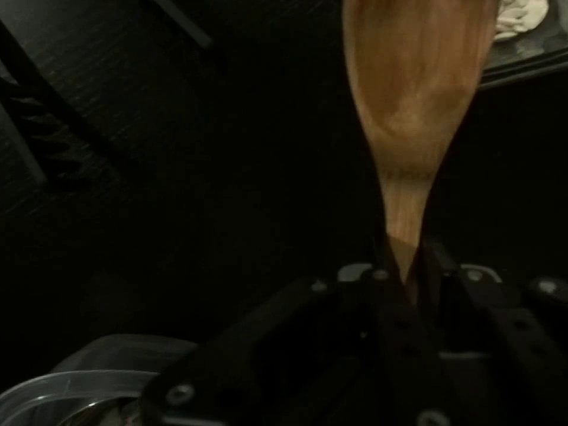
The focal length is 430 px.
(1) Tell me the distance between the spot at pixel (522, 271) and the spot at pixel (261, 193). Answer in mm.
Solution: ~240 millimeters
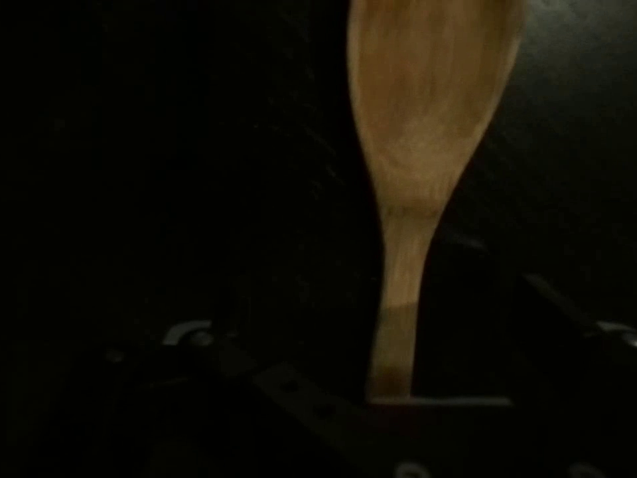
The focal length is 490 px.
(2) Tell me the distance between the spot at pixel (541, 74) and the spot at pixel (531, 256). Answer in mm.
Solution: ~60 millimeters
